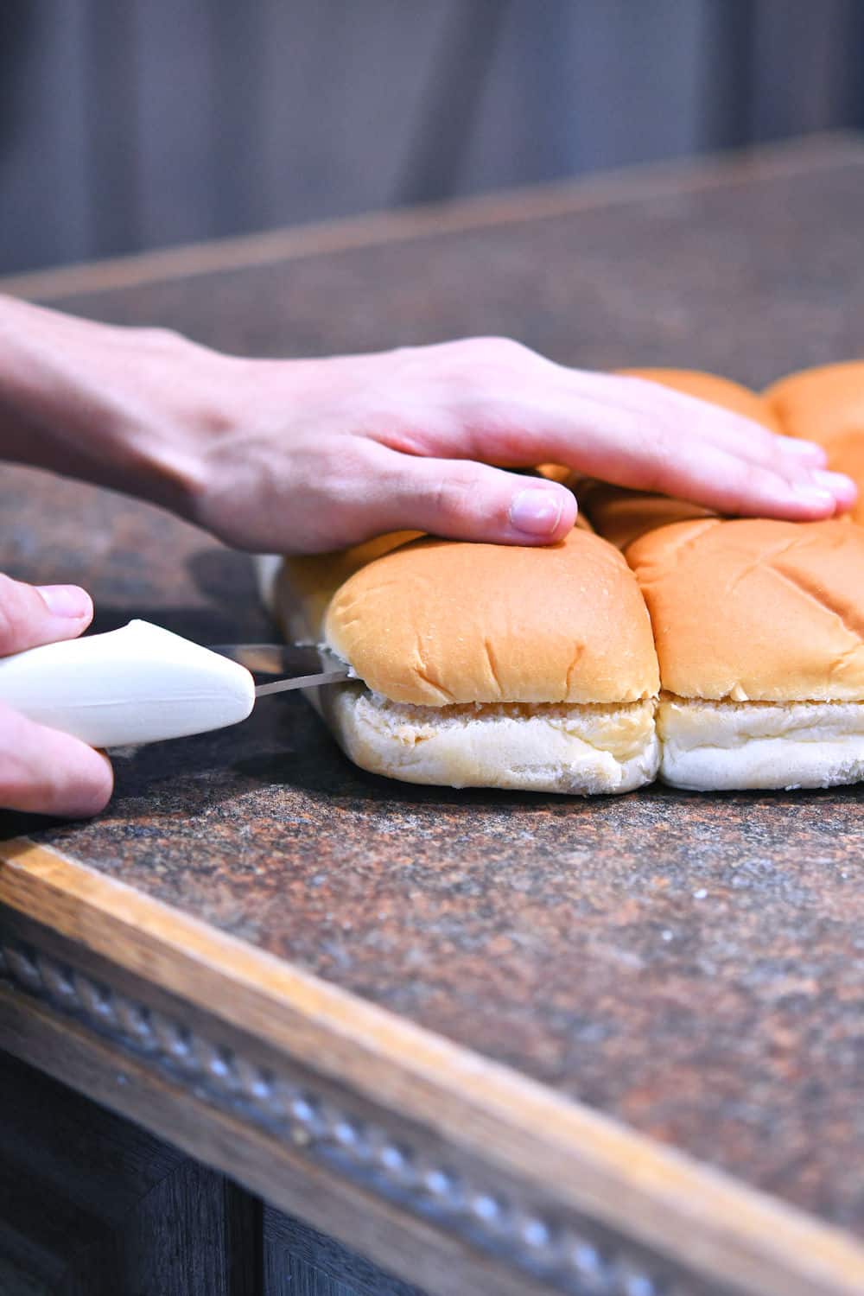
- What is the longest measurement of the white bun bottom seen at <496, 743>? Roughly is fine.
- 9 cm
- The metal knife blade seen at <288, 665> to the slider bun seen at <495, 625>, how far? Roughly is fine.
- 7 cm
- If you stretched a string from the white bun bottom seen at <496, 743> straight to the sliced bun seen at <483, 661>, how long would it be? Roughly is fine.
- 2 cm
